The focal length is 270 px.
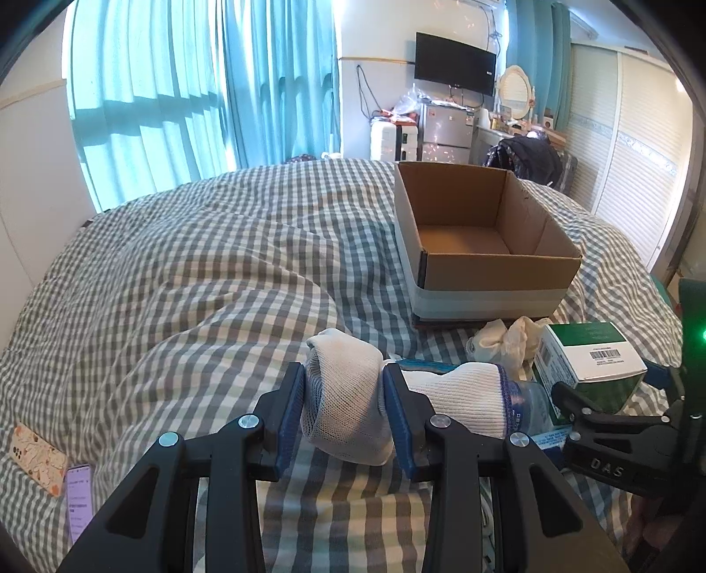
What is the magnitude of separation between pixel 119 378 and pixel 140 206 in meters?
0.53

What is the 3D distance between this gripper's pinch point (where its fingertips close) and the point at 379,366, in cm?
2.1

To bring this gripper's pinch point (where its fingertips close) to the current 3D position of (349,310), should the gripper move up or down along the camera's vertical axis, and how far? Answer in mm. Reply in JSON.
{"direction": "up", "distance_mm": 25}

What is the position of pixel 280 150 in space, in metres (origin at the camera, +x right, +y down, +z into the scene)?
(-0.529, -1.300, 2.017)

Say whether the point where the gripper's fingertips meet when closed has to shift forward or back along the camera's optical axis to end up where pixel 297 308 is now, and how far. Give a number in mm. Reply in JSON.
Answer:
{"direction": "forward", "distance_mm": 133}

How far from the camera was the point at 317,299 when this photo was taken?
30.2cm

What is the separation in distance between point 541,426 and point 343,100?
2.27 metres

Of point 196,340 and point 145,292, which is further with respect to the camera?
point 145,292

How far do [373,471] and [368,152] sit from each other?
7.523ft

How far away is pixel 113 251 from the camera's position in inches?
15.38

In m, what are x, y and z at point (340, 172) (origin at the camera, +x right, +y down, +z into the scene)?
(-0.005, -0.279, 0.536)

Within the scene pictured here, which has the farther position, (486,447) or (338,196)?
(338,196)

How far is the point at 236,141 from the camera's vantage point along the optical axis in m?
1.82

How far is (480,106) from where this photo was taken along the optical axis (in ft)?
5.42

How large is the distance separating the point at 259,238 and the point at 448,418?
338 millimetres

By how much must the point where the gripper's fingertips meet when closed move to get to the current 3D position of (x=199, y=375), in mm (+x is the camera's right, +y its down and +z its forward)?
(-108, 20, 49)

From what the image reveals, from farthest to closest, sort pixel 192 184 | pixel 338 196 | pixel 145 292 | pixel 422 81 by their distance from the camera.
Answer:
pixel 422 81 → pixel 192 184 → pixel 338 196 → pixel 145 292

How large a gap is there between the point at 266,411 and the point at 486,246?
1.323ft

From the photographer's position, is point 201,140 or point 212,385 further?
point 201,140

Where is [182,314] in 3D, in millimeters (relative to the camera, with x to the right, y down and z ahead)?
(-166, 12, 246)

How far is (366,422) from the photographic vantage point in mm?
104

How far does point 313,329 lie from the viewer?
250 millimetres

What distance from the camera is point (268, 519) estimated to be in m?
0.11

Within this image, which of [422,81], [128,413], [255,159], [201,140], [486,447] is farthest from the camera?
[255,159]

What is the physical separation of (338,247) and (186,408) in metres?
0.28

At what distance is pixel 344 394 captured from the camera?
0.339 feet

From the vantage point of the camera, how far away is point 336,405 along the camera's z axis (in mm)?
101
